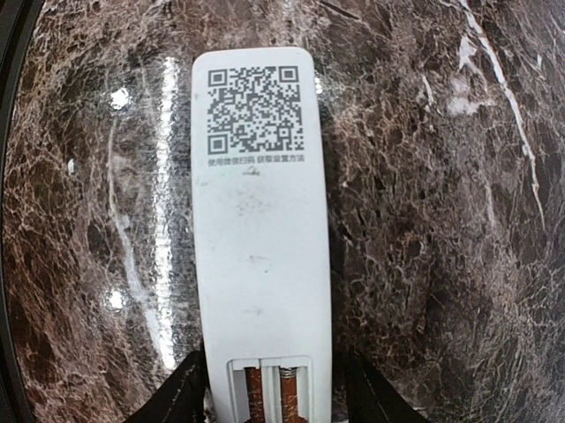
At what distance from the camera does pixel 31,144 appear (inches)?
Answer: 3.8
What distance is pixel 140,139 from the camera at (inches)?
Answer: 3.8
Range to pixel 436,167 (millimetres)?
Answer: 99
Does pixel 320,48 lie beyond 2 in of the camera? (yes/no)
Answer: Yes
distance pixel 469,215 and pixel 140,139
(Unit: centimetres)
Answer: 12.4
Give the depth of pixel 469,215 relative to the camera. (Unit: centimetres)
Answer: 9.9
